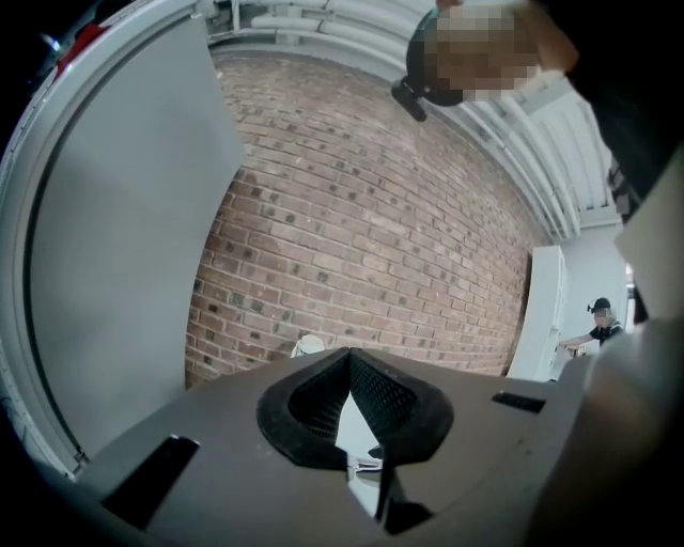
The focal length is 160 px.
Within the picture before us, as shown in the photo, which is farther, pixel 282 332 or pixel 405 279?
pixel 405 279

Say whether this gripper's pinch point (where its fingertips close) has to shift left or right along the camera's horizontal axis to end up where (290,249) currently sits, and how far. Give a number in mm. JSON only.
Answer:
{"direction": "left", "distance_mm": 208}

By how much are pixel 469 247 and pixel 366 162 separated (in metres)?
0.71

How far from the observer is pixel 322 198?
1.920ft

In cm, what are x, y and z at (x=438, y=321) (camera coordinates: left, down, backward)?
(-46.0, 25.1, -71.4)

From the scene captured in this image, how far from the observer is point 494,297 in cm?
83.5

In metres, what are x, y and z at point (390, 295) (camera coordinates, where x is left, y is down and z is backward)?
(-0.186, 0.104, -0.650)

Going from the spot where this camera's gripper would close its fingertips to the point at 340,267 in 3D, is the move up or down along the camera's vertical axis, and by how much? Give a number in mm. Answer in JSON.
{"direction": "up", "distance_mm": 64}

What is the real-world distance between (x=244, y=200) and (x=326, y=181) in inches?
12.80

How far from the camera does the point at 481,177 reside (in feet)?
2.72

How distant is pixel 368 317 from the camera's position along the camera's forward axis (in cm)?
62.7

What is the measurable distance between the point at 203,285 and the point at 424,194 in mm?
1028

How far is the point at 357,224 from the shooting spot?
61.7 cm

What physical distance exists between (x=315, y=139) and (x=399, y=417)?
83.5cm

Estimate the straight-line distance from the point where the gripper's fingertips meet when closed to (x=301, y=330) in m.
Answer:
0.52

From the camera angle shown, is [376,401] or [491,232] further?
[491,232]

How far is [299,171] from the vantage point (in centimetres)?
56.4

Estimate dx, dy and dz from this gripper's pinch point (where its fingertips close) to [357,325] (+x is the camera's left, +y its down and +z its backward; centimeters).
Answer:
(-3.9, 16.4, -50.7)

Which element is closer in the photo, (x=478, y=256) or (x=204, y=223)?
(x=204, y=223)

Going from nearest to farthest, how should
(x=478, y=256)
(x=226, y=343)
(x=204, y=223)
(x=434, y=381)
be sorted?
(x=434, y=381), (x=204, y=223), (x=226, y=343), (x=478, y=256)

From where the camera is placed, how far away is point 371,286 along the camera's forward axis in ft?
2.07

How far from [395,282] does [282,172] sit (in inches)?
25.12

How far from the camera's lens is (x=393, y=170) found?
2.163 feet

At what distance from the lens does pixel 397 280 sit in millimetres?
657

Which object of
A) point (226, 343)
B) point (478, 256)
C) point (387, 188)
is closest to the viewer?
point (226, 343)

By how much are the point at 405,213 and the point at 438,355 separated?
2.416 ft

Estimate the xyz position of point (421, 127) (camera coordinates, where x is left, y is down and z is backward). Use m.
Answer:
(-0.449, -0.848, -0.713)
